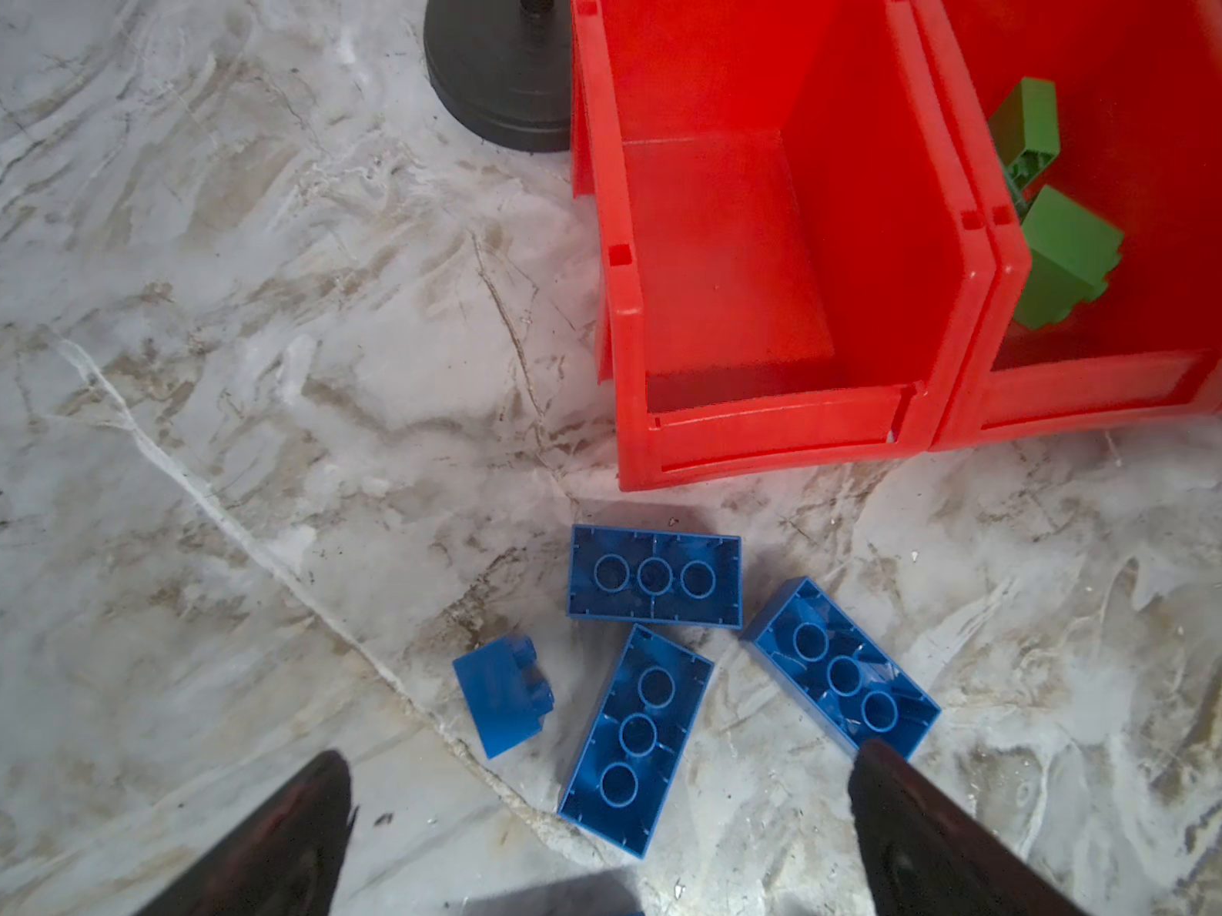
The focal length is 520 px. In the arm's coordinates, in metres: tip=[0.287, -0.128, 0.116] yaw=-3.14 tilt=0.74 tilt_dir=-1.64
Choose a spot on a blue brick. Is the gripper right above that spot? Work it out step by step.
Blue brick: at (666, 579)
Where the gripper would land: (574, 709)
Gap right in the image ≈ 0.033 m
Gap up in the image ≈ 0.044 m
Image right, in the arm's axes = (cos(yaw), sin(yaw)) = (cos(-3.14), sin(-3.14)) = (-1.000, -0.002)
Image up, in the arm's axes = (-sin(yaw), cos(yaw)) = (0.002, -1.000)
Move = gap right × image right + gap up × image up = 0.033 × (-1.000, -0.002) + 0.044 × (0.002, -1.000) = (-0.033, -0.044) m
Goal = tip + move = (0.287, -0.128) + (-0.033, -0.044) = (0.254, -0.172) m
Length of the move = √((-0.033)² + (-0.044)²) = 0.055 m
Lined up (within 0.02 m)? 0.055 ≥ 0.02, so no
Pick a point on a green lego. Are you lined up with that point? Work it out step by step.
Green lego: at (1072, 242)
Where the gripper would land: (574, 709)
Gap right in the image ≈ 0.204 m
Gap up in the image ≈ 0.171 m
Image right, in the arm's axes = (cos(yaw), sin(yaw)) = (cos(-3.14), sin(-3.14)) = (-1.000, -0.002)
Image up, in the arm's axes = (-sin(yaw), cos(yaw)) = (0.002, -1.000)
Move = gap right × image right + gap up × image up = 0.204 × (-1.000, -0.002) + 0.171 × (0.002, -1.000) = (-0.204, -0.171) m
Goal = tip + move = (0.287, -0.128) + (-0.204, -0.171) = (0.083, -0.299) m
Length of the move = √((-0.204)² + (-0.171)²) = 0.266 m
Lined up (within 0.02 m)? 0.266 ≥ 0.02, so no
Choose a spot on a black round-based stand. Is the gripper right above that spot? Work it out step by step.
Black round-based stand: at (497, 46)
Where the gripper would land: (574, 709)
Gap right in the image ≈ -0.039 m
Gap up in the image ≈ 0.279 m
Image right, in the arm's axes = (cos(yaw), sin(yaw)) = (cos(-3.14), sin(-3.14)) = (-1.000, -0.002)
Image up, in the arm's axes = (-sin(yaw), cos(yaw)) = (0.002, -1.000)
Move = gap right × image right + gap up × image up = -0.039 × (-1.000, -0.002) + 0.279 × (0.002, -1.000) = (0.040, -0.279) m
Goal = tip + move = (0.287, -0.128) + (0.040, -0.279) = (0.327, -0.407) m
Length of the move = √(0.040² + (-0.279)²) = 0.282 m
Lined up (within 0.02 m)? 0.282 ≥ 0.02, so no
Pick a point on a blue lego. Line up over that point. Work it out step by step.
Blue lego: at (835, 671)
Where the gripper would land: (574, 709)
Gap right in the image ≈ 0.096 m
Gap up in the image ≈ 0.012 m
Image right, in the arm's axes = (cos(yaw), sin(yaw)) = (cos(-3.14), sin(-3.14)) = (-1.000, -0.002)
Image up, in the arm's axes = (-sin(yaw), cos(yaw)) = (0.002, -1.000)
Move = gap right × image right + gap up × image up = 0.096 × (-1.000, -0.002) + 0.012 × (0.002, -1.000) = (-0.096, -0.012) m
Goal = tip + move = (0.287, -0.128) + (-0.096, -0.012) = (0.191, -0.140) m
Length of the move = √((-0.096)² + (-0.012)²) = 0.097 m
Already lined up (within 0.02 m)? 0.097 ≥ 0.02, so no
